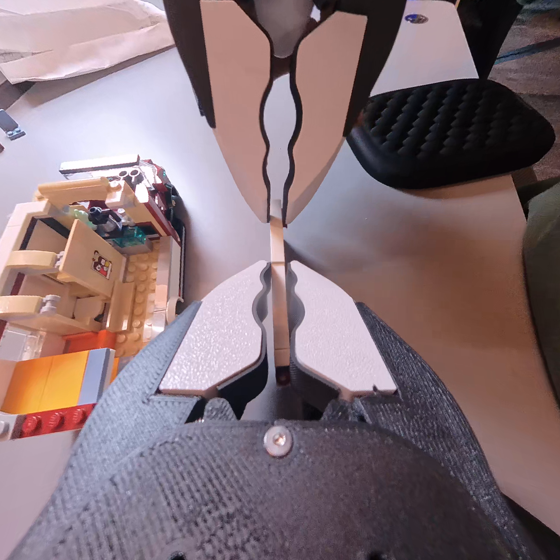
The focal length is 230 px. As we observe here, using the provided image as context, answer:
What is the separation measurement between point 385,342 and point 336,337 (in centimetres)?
1.6

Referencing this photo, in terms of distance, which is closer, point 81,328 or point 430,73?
point 81,328

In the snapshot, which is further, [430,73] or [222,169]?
[430,73]

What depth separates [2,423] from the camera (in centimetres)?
8.3

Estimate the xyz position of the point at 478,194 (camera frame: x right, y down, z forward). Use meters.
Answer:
(0.176, -0.076, 0.208)

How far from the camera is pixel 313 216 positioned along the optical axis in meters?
0.204

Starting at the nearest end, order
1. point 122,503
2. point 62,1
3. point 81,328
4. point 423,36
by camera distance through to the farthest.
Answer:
point 122,503
point 81,328
point 62,1
point 423,36

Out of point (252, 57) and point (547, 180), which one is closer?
point (252, 57)

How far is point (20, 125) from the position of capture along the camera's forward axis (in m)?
0.274

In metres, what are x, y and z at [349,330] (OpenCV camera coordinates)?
(0.025, 0.018, 0.083)

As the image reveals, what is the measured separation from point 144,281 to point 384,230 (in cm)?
18.7

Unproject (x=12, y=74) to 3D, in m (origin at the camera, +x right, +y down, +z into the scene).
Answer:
(-0.314, -0.241, 0.275)

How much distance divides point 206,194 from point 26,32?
345mm

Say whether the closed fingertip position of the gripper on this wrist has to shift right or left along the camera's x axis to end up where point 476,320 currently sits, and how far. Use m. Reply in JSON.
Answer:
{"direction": "right", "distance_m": 0.134}

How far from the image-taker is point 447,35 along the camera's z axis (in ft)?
1.105

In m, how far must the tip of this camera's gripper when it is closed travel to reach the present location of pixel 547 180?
0.281

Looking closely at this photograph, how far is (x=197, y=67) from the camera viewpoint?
0.099 m

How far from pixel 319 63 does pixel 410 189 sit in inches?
6.05

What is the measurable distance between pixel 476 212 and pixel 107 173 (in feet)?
0.969

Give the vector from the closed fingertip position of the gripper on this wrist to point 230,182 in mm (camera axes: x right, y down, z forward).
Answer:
(-47, -84, 81)

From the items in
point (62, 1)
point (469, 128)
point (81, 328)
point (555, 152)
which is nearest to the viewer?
point (81, 328)

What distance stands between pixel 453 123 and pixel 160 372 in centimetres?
30.6

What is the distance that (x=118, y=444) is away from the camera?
52 mm

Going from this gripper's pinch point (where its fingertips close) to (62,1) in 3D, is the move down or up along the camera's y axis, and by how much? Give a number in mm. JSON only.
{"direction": "up", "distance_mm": 333}

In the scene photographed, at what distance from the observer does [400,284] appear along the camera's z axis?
0.174 meters

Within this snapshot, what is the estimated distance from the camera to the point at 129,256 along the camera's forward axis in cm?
16.8

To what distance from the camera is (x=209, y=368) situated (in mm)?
69
